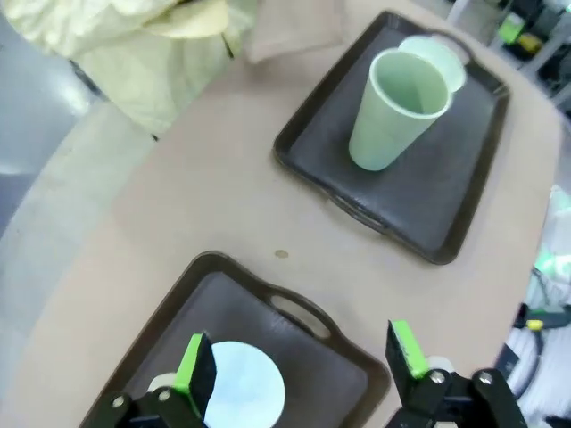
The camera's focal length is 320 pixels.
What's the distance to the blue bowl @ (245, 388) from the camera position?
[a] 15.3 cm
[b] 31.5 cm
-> b
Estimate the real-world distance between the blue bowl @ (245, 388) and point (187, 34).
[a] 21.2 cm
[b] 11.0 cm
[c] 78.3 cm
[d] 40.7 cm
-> d
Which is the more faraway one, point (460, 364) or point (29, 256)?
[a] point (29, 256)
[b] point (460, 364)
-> a
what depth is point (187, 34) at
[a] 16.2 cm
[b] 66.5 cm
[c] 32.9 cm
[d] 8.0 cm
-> c
